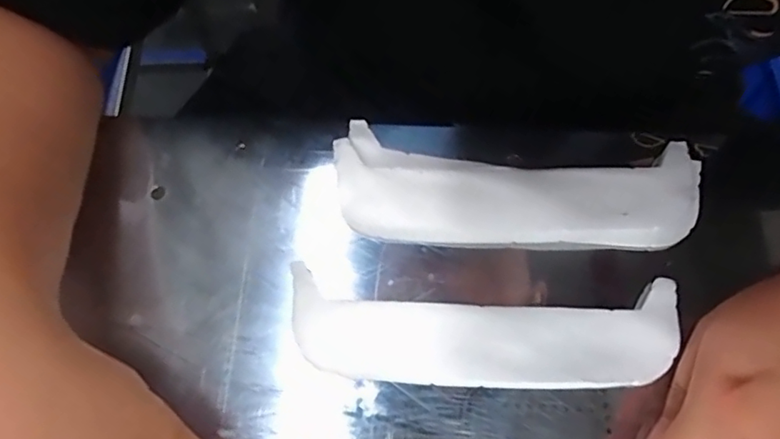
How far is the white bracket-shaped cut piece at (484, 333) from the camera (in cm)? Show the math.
Edge pixels: (291, 320), (680, 338)
Physical size: about 19.8 cm
Size in the image = sqrt((680 - 291)^2 + (338 - 320)^2) = 389 px
Focal length: about 560 px
Depth = focal length * physical size / size in the image = 560 * 19.8 / 389 = 28.5 cm
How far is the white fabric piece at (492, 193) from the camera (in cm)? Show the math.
Edge pixels: (336, 179), (700, 202)
Physical size: about 20.1 cm
Size in the image = sqrt((700 - 336)^2 + (202 - 179)^2) = 365 px
Depth = focal length * physical size / size in the image = 560 * 20.1 / 365 = 30.8 cm
